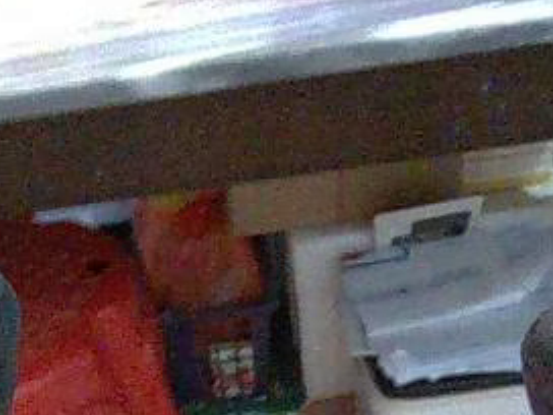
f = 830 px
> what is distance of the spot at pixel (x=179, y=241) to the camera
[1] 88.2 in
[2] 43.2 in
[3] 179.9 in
2
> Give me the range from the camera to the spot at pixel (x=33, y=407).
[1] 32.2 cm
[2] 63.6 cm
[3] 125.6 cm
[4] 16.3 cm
2
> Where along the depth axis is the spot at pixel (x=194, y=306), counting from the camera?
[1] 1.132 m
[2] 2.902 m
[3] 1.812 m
1
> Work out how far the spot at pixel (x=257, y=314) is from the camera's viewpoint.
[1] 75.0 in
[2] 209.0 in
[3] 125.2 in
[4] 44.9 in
4
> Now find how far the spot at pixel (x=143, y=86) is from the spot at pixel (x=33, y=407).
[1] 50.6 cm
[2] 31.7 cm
2
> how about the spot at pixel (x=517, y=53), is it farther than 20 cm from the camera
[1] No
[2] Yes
2
